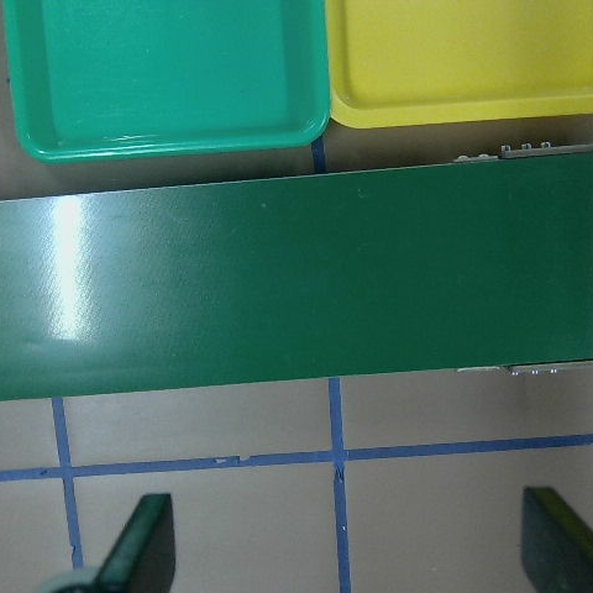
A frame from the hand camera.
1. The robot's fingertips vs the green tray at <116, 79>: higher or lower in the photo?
Lower
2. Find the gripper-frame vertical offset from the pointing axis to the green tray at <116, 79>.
20.0 cm up
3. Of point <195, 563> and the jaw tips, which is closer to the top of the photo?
The jaw tips
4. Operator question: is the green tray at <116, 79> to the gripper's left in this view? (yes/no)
Yes
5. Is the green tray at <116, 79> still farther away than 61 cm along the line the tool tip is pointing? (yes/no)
No
